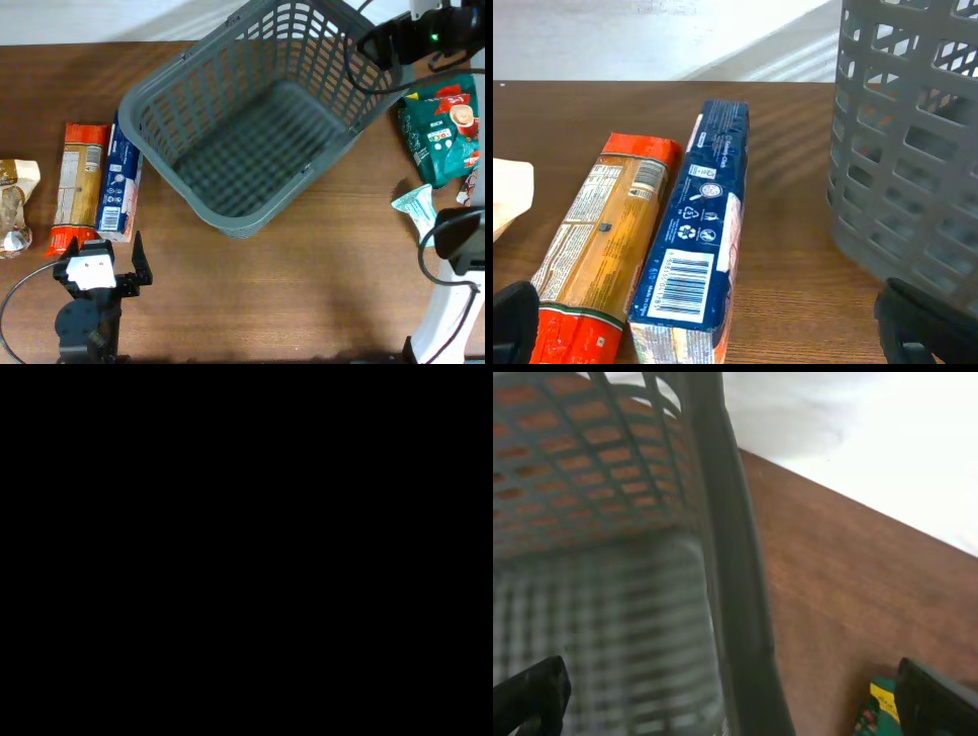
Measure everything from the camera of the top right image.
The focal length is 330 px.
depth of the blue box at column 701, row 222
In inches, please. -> Approximately 9.0 in
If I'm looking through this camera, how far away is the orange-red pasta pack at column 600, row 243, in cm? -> Approximately 26.3 cm
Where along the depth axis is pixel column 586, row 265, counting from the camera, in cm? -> Approximately 24.6 cm
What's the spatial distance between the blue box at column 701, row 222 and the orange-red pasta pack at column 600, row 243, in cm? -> Approximately 9.6 cm
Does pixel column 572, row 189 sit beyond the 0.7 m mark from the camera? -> No
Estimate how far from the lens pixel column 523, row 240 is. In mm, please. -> Approximately 306 mm
